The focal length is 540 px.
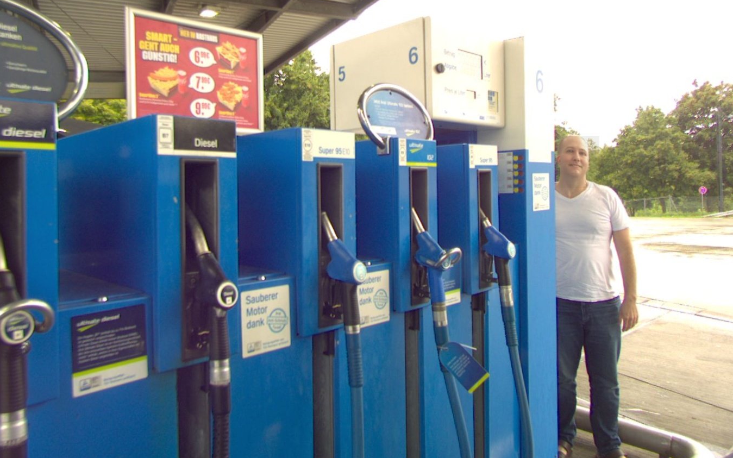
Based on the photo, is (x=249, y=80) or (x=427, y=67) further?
(x=427, y=67)

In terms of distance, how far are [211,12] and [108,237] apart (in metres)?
1.36

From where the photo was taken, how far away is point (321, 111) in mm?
1573

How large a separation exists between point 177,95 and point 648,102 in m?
59.7

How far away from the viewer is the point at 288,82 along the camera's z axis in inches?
61.1

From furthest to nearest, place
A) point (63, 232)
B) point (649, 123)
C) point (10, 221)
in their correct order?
point (649, 123) > point (63, 232) > point (10, 221)

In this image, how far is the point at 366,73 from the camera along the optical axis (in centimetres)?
216

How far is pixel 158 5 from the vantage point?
1.40 m

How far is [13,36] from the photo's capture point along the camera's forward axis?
948 millimetres

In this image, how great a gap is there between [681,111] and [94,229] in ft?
200

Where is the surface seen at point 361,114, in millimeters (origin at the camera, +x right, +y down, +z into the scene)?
(-17, -357, 1745)

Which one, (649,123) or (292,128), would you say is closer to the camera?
(292,128)

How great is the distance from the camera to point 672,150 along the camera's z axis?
51.1 metres

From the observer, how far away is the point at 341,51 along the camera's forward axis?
222 cm

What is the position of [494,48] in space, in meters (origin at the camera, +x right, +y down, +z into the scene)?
(0.49, -0.67, 2.10)

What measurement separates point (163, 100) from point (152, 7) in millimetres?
270

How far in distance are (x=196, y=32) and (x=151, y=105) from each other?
216mm

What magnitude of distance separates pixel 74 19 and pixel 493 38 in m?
1.55

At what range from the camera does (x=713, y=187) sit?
4991cm

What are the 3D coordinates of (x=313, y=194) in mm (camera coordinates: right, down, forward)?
(-190, -117, 1913)

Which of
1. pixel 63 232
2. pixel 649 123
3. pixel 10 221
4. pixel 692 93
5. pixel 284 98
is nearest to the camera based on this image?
pixel 10 221

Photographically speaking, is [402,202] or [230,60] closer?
[230,60]

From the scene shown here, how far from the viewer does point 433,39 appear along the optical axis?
1.84m
